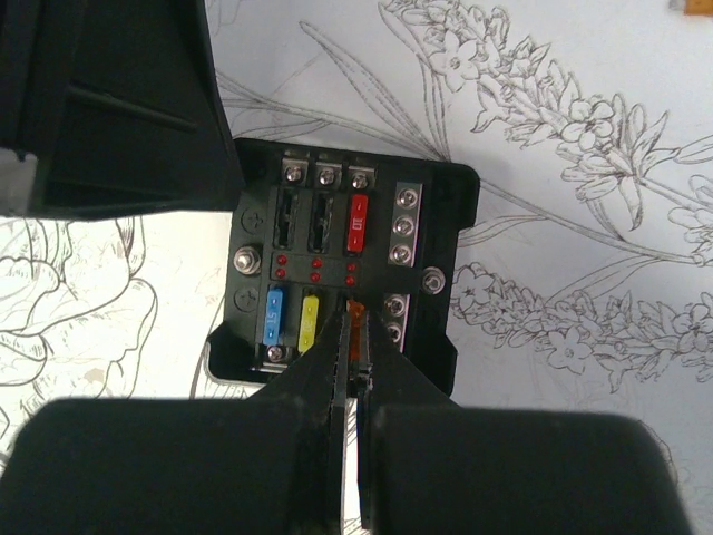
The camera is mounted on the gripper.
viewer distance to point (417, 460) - 3.2 cm.
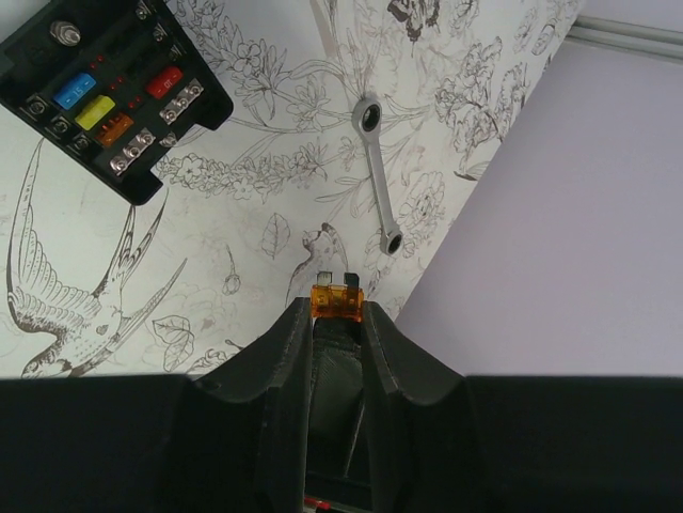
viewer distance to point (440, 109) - 49.6 cm.
